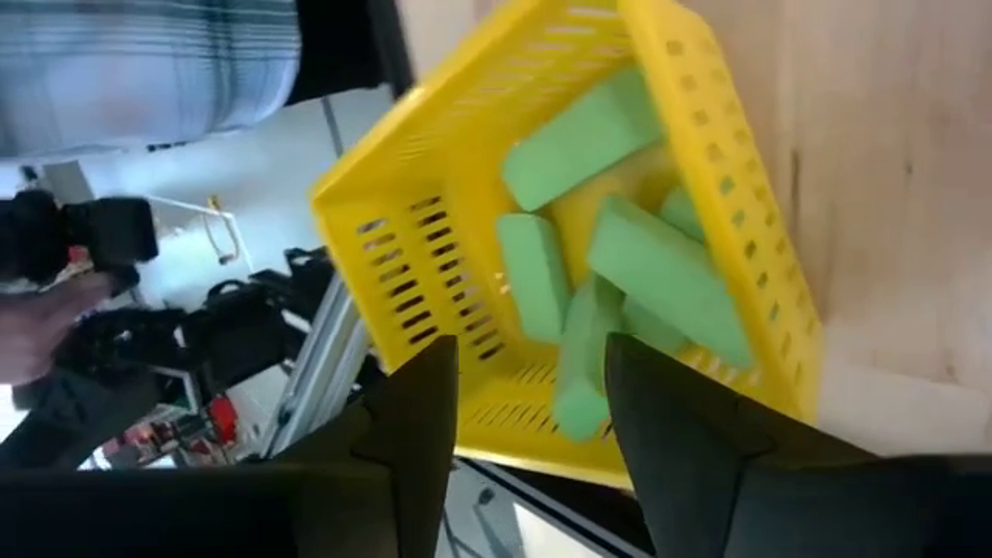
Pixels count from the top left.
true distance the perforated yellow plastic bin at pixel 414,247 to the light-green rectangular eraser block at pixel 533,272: 6 centimeters.
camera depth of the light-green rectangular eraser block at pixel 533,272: 19 centimeters.
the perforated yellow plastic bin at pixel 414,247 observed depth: 21 centimeters.
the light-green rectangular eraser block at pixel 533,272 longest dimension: 5 centimeters.
